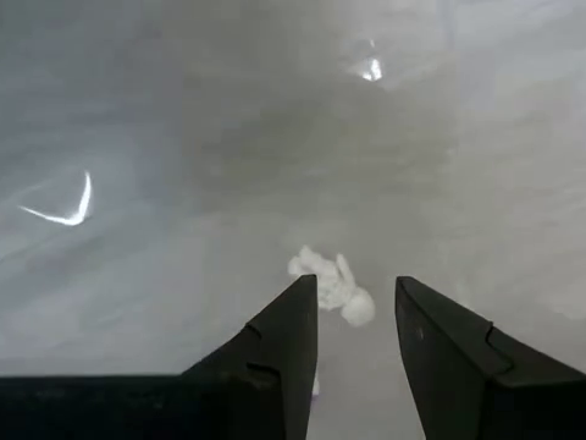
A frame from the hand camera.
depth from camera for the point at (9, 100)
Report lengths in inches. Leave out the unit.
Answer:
4.7
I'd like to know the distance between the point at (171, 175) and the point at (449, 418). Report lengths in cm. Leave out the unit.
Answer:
10.2
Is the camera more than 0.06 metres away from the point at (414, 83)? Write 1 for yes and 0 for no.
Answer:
1
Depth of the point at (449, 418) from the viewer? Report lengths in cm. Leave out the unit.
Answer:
7.0
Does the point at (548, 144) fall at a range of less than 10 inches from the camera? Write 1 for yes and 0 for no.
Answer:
1
